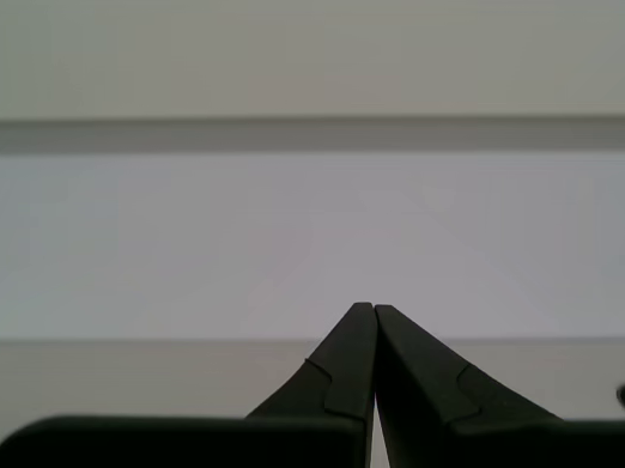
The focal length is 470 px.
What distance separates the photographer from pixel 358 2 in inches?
14.84

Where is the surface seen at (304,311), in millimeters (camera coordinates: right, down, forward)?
(-9, 96, 572)

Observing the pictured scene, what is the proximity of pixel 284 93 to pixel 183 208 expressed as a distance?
17.9cm

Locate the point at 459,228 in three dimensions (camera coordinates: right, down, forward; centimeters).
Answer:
(16.6, -0.7, 51.7)

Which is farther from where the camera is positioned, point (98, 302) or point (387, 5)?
point (98, 302)

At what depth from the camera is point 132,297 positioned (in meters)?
0.562

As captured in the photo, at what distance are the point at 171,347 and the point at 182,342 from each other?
0.54 inches

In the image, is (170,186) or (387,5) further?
(170,186)

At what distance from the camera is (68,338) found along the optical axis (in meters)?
0.588

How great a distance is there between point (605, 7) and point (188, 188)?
41.8 centimetres

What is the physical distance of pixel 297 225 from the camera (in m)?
0.521

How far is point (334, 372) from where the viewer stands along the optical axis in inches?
2.73

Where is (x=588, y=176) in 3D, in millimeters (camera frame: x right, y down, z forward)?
(298, -62, 487)

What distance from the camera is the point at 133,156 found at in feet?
1.592

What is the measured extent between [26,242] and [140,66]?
0.857 ft

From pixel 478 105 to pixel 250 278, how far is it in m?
0.311

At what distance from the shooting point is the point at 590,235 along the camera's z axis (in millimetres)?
518

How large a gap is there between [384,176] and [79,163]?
0.319m

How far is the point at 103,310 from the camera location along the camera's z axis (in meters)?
0.570

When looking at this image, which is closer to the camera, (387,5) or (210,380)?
(387,5)

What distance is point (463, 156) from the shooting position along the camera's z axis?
0.478 m
